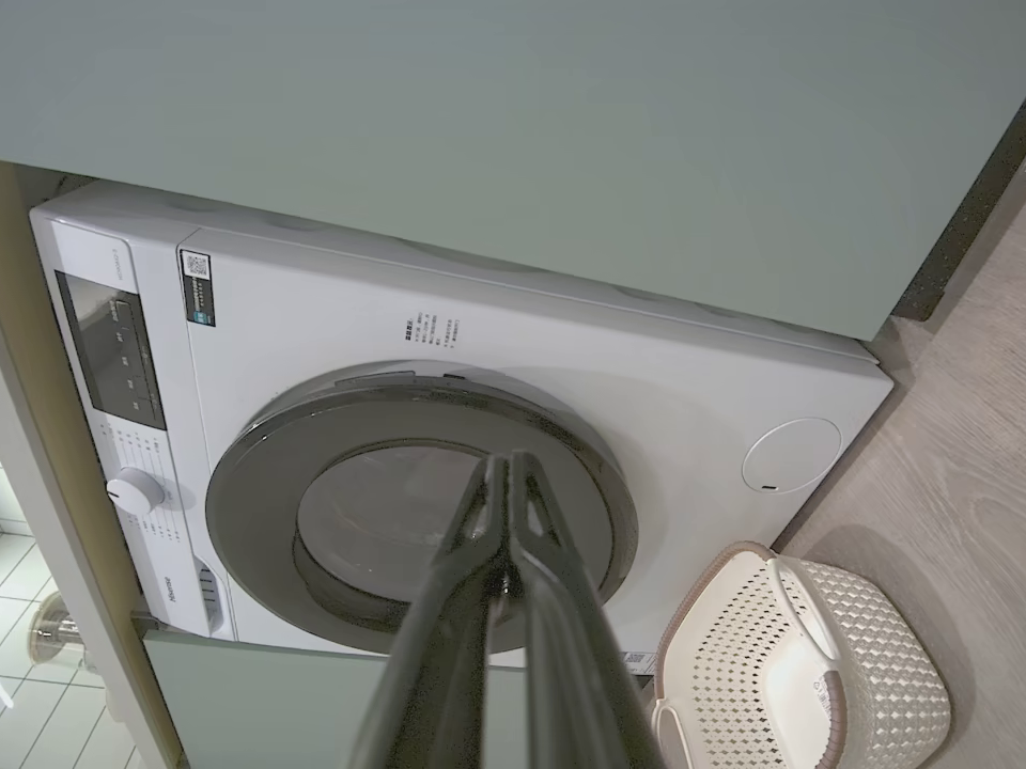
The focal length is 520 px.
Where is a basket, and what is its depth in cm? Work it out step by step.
Location: (797, 685)
Opposite edges: (658, 655), (927, 655)
Apparent size = 927 - 658 = 269 px
Actual size ≈ 30.4 cm
Distance from the camera = focal length · actual size / apparent size = 520 · 30.4 / 269 = 58.8 cm
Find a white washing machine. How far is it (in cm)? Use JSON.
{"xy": [313, 359], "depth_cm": 48.1}
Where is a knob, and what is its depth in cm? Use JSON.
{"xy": [133, 489], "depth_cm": 58.3}
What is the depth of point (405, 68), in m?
0.363
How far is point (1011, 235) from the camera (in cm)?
46.6
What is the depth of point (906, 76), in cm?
37.9
